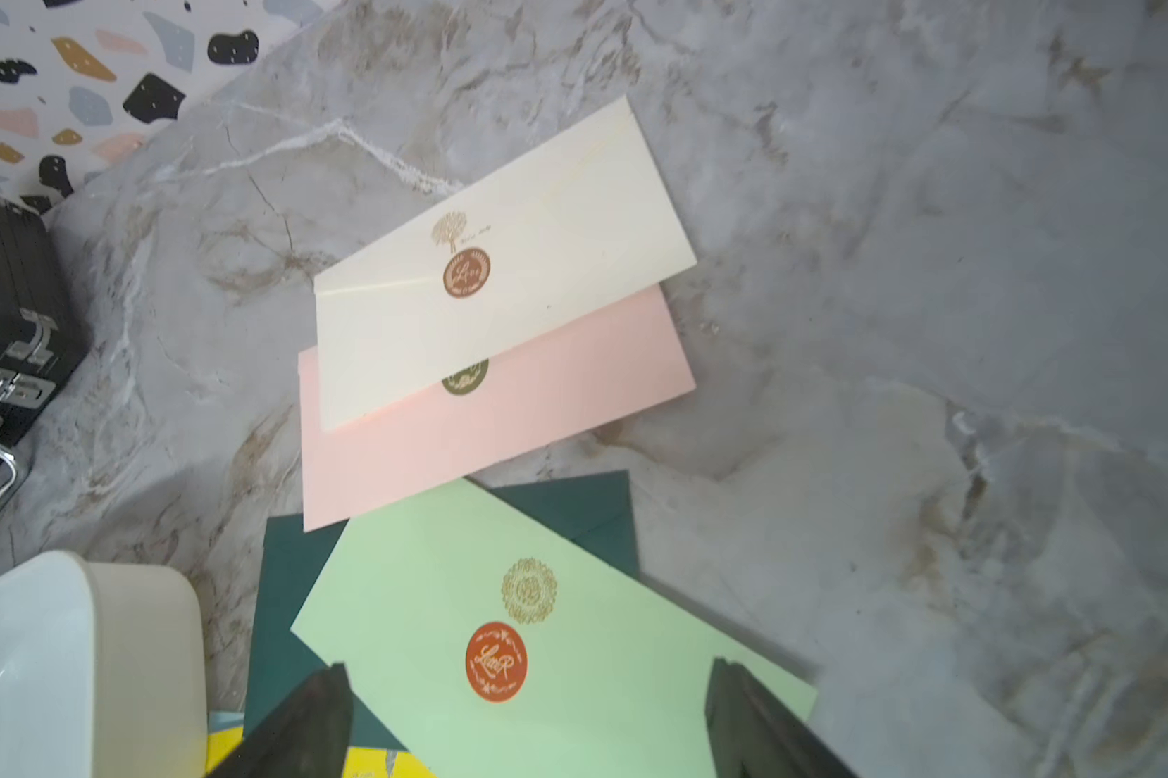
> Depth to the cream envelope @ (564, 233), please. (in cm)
25.0 cm
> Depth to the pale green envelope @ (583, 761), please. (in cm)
19.5 cm
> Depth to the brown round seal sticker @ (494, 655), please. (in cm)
21.7 cm
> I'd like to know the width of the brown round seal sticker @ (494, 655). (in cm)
2.9 cm
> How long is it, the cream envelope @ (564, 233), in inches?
8.6 in
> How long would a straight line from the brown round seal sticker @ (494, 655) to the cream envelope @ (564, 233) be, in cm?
19.9 cm
